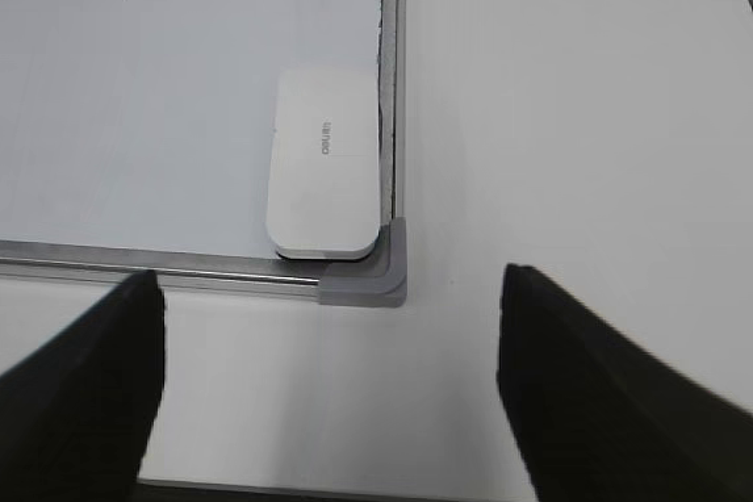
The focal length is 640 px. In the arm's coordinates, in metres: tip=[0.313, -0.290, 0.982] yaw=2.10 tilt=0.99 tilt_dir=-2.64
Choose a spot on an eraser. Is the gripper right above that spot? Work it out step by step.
Eraser: at (325, 162)
Spot straight below the gripper: (309, 475)
Offset right in the image ≈ 0.008 m
Offset up in the image ≈ 0.155 m
Image right, in the arm's axes = (cos(yaw), sin(yaw)) = (cos(2.10), sin(2.10)) = (-0.505, 0.863)
Image up, in the arm's axes = (-sin(yaw), cos(yaw)) = (-0.863, -0.505)
Move = offset right × image right + offset up × image up = 0.008 × (-0.505, 0.863) + 0.155 × (-0.863, -0.505) = (-0.138, -0.071) m
Goal = tip + move = (0.313, -0.290) + (-0.138, -0.071) = (0.175, -0.361) m
Length of the move = √((-0.138)² + (-0.071)²) = 0.155 m
Lined up (within 0.02 m)? 0.155 ≥ 0.02, so no
